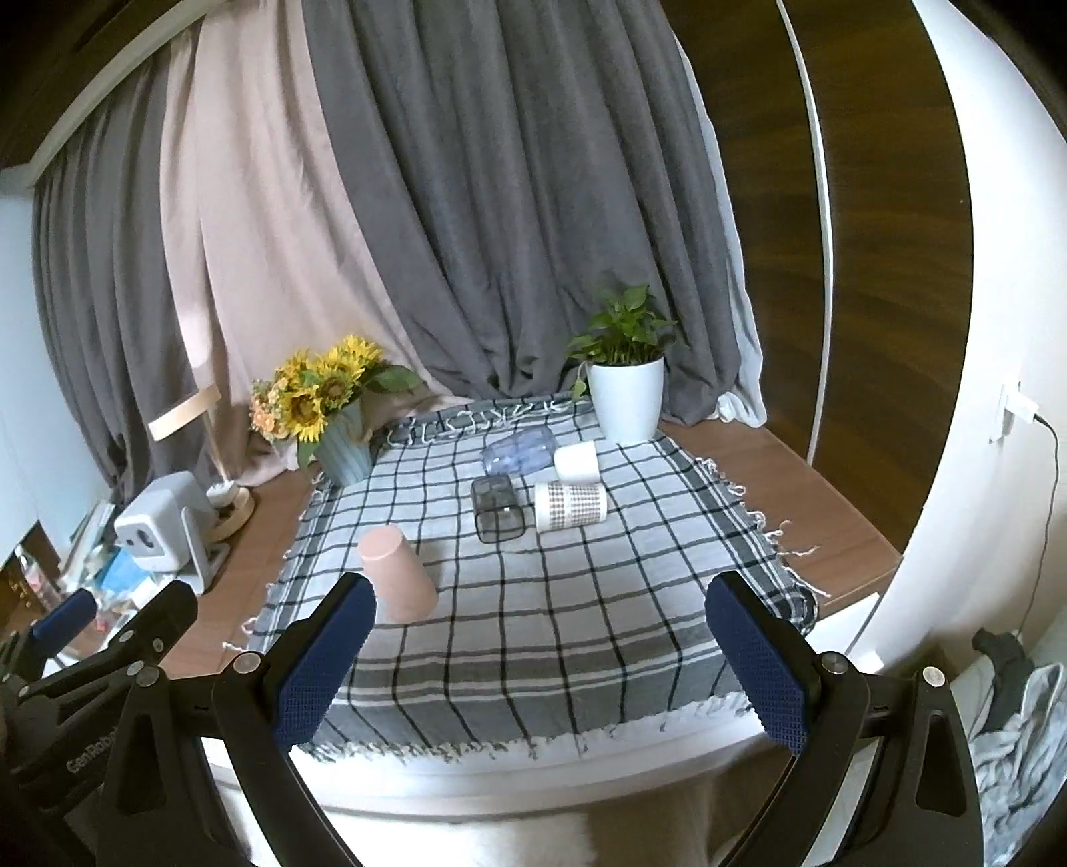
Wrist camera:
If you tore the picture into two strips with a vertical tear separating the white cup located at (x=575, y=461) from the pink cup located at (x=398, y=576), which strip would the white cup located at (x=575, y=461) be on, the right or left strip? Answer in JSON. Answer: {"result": "right"}
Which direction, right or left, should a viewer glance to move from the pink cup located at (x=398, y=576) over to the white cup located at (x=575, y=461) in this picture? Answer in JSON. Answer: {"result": "right"}
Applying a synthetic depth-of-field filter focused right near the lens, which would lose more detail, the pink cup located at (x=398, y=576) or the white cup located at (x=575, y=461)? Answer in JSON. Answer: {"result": "the white cup"}
